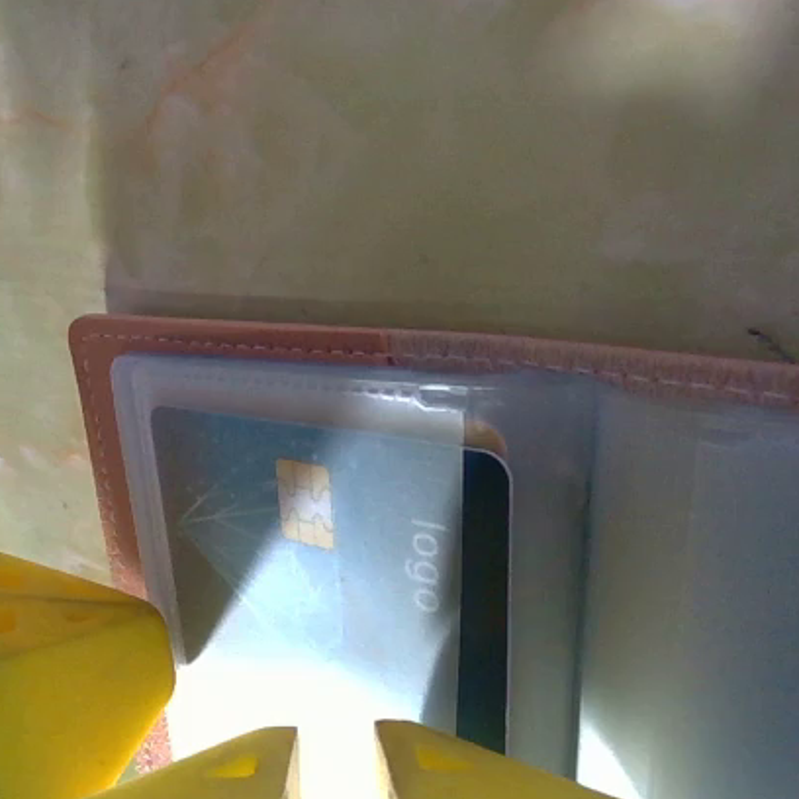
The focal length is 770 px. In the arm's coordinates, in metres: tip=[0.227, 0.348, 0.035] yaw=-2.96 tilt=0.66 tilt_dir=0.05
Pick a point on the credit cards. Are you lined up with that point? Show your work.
Credit cards: at (279, 559)
Spot straight below the gripper: (374, 724)
Offset right in the picture ≈ -0.014 m
Offset up in the picture ≈ 0.020 m
Picture right, in the arm's axes = (cos(yaw), sin(yaw)) = (cos(-2.96), sin(-2.96)) = (-0.984, -0.181)
Picture up, in the arm's axes = (-sin(yaw), cos(yaw)) = (0.181, -0.984)
Move = offset right × picture right + offset up × picture up = -0.014 × (-0.984, -0.181) + 0.020 × (0.181, -0.984) = (0.017, -0.017) m
Goal = tip + move = (0.227, 0.348) + (0.017, -0.017) = (0.244, 0.331) m
Length of the move = √(0.017² + (-0.017)²) = 0.024 m
Lined up (within 0.02 m)? 0.024 ≥ 0.02, so no
